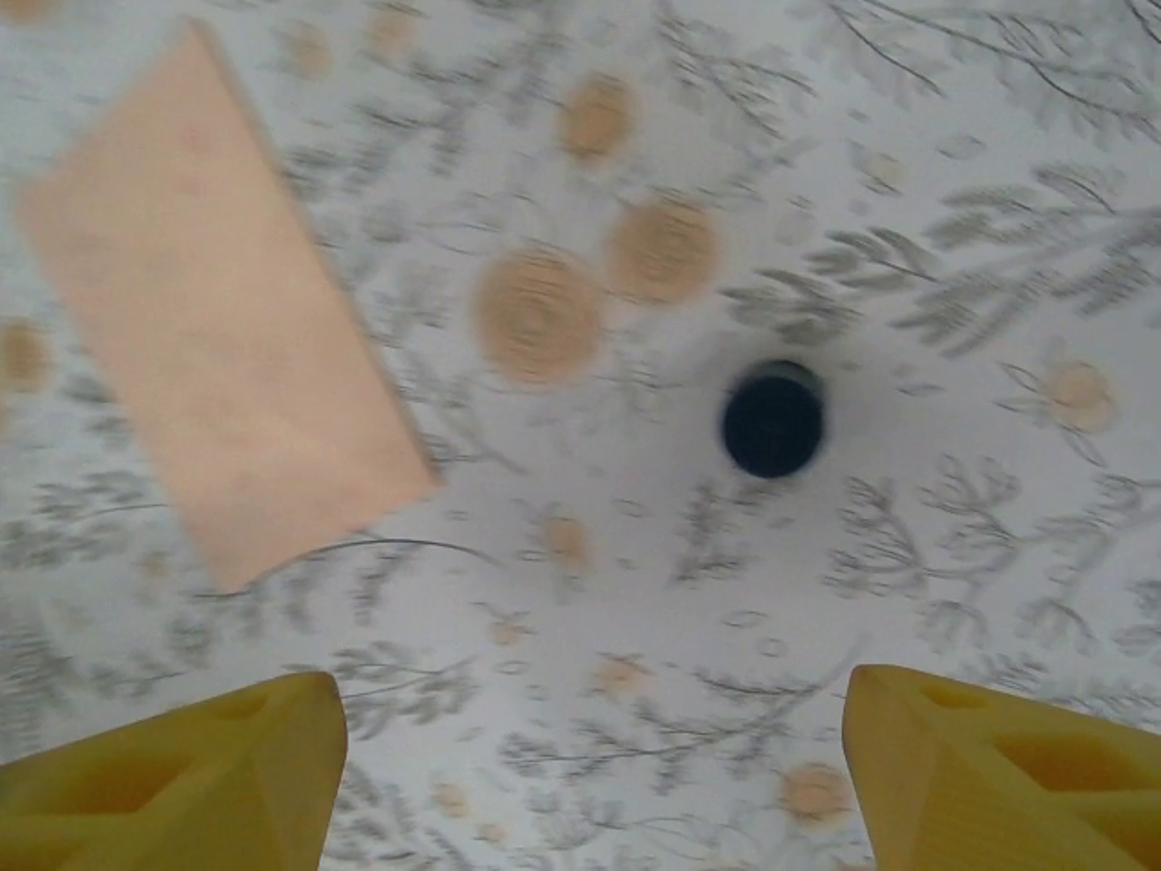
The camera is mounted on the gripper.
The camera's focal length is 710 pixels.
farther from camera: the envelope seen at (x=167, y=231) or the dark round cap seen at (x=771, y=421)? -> The envelope
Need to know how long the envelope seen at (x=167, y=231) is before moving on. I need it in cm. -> 16.2cm
